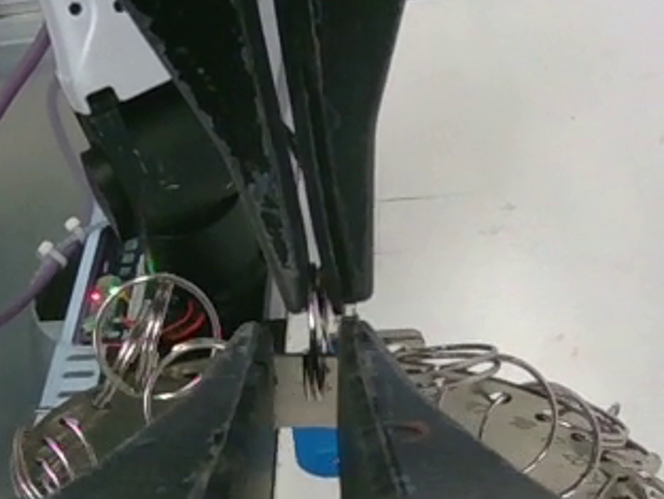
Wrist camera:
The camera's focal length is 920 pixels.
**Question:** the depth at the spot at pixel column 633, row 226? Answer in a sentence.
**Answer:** Its depth is about 50.2 cm.

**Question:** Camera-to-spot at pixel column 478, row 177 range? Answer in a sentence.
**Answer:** The spot at pixel column 478, row 177 sits about 54.3 cm away.

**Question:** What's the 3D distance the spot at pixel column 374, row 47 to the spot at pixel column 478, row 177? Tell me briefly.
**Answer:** Close to 43.3 cm.

